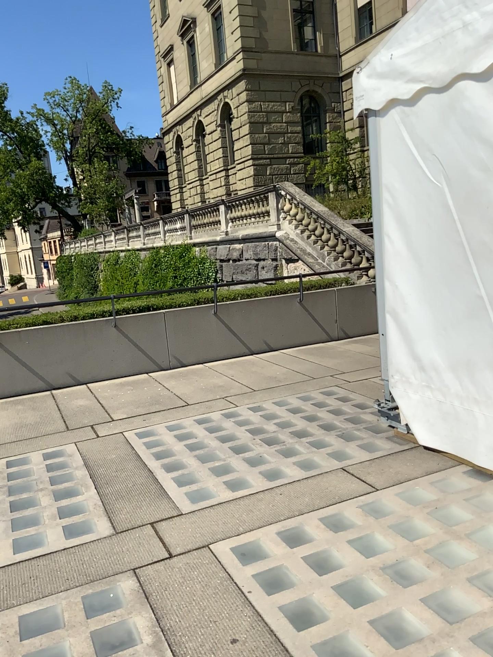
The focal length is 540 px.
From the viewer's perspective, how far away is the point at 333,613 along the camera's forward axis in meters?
2.27

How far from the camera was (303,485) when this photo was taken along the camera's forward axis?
11.5 ft

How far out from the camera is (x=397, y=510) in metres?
3.06

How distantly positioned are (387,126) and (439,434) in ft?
7.05

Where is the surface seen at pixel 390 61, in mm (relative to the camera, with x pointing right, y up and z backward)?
(966, 1731, -3629)

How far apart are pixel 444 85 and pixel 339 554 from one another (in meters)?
2.74

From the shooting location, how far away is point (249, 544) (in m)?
2.84

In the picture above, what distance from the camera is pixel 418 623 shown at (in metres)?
2.17

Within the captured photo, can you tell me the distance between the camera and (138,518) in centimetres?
324

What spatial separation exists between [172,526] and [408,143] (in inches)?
111

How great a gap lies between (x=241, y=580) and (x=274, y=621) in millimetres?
331

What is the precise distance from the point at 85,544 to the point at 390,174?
307 centimetres

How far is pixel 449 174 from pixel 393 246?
0.73 meters

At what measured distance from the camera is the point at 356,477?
3533 millimetres

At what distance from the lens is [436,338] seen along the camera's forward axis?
3.67 m

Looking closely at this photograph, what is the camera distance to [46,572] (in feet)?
8.91

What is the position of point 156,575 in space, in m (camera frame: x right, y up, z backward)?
(-0.43, -1.23, -2.64)

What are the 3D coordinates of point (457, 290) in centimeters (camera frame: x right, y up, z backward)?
(133, 20, -343)
